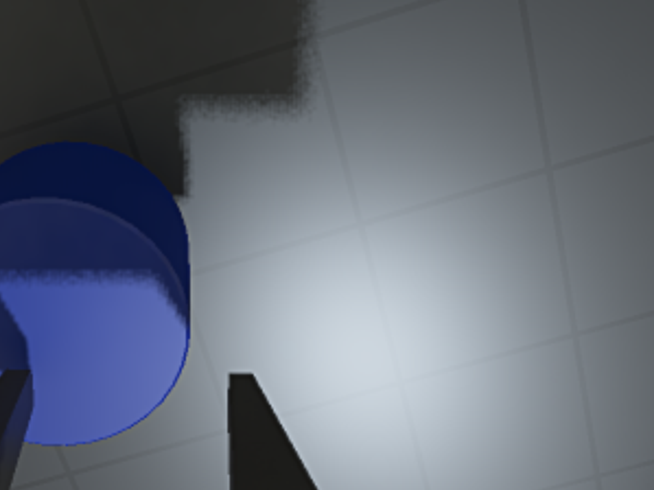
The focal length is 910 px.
I'd like to know how much farther the spot at [106, 451] is than the spot at [130, 171] from where the camera is. Around 2.7 centimetres, I think.
Distance of the spot at [464, 257] from the lens? Roughly 16.7 centimetres from the viewpoint.
In terms of depth, which comes first from the camera: the cylinder @ [62, 292] or the spot at [173, 217]? The cylinder @ [62, 292], I think.
How far apart, point to point, are the cylinder @ [62, 292] and the spot at [173, 217]? Looks like 2.7 centimetres.
What's the spatial distance between the spot at [110, 211] and the spot at [464, 257]? Estimated: 7.0 centimetres.
Camera distance of the spot at [226, 239]? It's 15.9 centimetres away.
Could you estimate how far the spot at [110, 211] is from the camera? About 12.3 centimetres.
